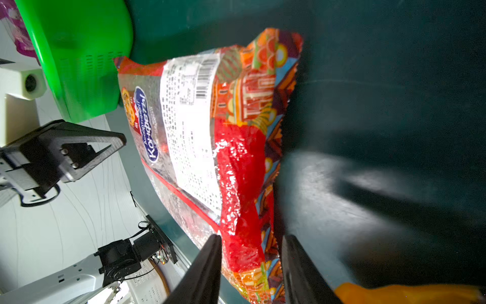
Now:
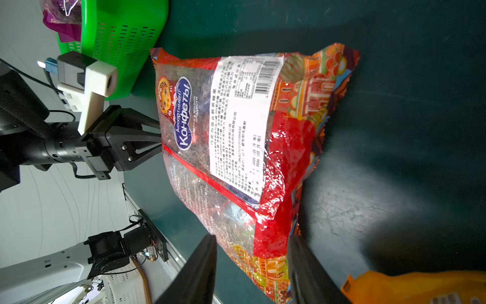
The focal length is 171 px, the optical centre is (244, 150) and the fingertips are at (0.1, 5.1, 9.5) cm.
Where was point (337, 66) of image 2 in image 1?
[273, 56]
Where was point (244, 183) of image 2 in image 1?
[206, 196]
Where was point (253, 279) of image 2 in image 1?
[237, 289]
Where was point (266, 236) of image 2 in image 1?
[235, 252]
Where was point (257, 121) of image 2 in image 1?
[201, 131]
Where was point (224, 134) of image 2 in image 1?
[179, 146]
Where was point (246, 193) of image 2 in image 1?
[208, 206]
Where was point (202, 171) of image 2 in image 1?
[171, 184]
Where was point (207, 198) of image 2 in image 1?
[180, 210]
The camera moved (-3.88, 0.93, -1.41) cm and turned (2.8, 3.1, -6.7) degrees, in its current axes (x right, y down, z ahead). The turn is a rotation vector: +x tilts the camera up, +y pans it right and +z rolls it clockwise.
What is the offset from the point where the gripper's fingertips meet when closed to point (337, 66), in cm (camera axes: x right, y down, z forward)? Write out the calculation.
In image 1: (273, 56)
Lens distortion: small
Without the rotation = (273, 56) rotated by (-2.8, -3.1, 6.7) degrees = (273, 71)
Shift in x = 273 − 337 = -64 px
Pixels from centre = 273 − 244 = 29 px
Depth = (focal length × move right − pixels from centre × move ahead) / shift = (171 × (-3.88) − 29 × (-1.41)) / (-64) = (-663.48 − (-40.89)) / (-64) = -622.59 / (-64) = 9.7 cm
Right of the camera ≈ 5.3 cm
Down from the camera ≈ -4.5 cm
Offset = (right, down, depth) − fingertips = (5.3, -4.5, 9.7) − (0.1, 5.1, 9.5) = (5.2, -9.6, 0.2) cm
Between the fingers? no
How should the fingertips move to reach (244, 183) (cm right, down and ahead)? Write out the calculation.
In image 1: (206, 196)
Lens distortion: small
Without the rotation = (206, 196) rotated by (-2.8, -3.1, 6.7) degrees = (190, 200)
Shift in x = 190 − 244 = -54 px
Pixels from centre = 190 − 244 = -54 px
Depth = (focal length × move right − pixels from centre × move ahead) / shift = (171 × (-3.88) − (-54) × (-1.41)) / (-54) = (-663.48 − 76.14) / (-54) = -739.62 / (-54) = 13.7 cm
Right of the camera = (x − centre x) × depth / focal length = (244 − 244) × 13.7 / 171 = 0.0 cm
Down from the camera = (y − centre y) × depth / focal length = (183 − 150) × 13.7 / 171 = 2.6 cm
Offset = (right, down, depth) − fingertips = (0.0, 2.6, 13.7) − (0.1, 5.1, 9.5) = (-0.1, -2.5, 4.2) cm
Between the fingers? no
